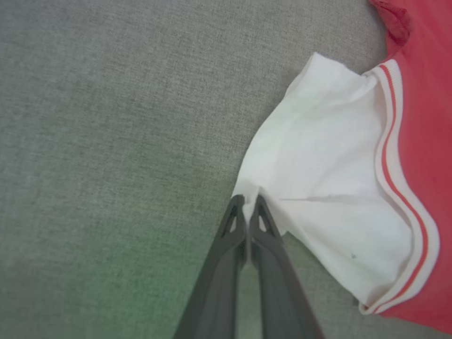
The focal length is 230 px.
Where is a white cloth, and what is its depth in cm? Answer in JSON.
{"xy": [307, 164], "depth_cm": 12.1}
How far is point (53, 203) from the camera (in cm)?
10.2
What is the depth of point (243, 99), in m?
0.12
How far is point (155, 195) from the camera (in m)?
0.11
